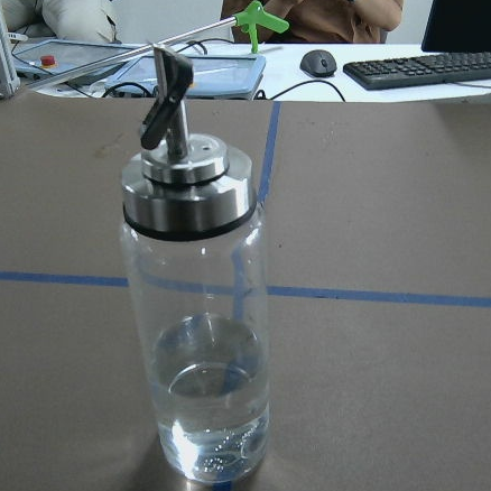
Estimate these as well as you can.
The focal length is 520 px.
Width of the bottle at x=193, y=227 please. Around 56 millimetres.
Along the viewing direction, how far away is the bottle at x=193, y=227? Around 183 millimetres.
Camera-to-keyboard at x=447, y=67 range? Around 1080 millimetres.
Estimate the camera's range to the mouse at x=317, y=64. Around 1115 millimetres.
